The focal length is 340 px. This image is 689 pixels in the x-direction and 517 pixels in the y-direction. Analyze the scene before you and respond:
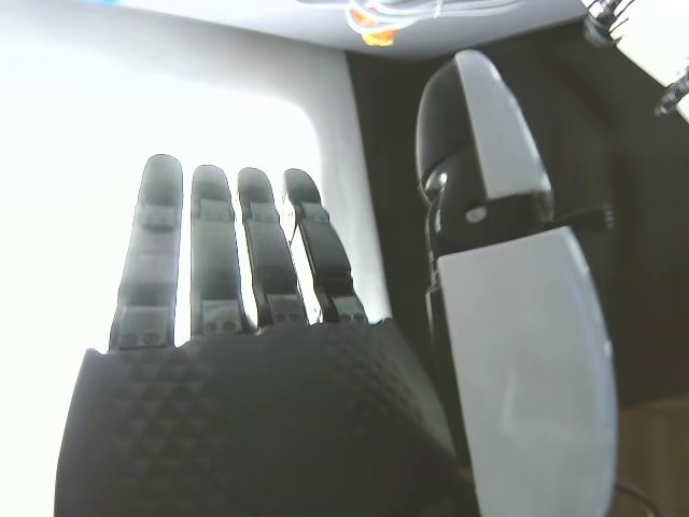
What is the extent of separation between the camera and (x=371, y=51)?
23.35 inches

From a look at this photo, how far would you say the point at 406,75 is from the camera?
0.659m
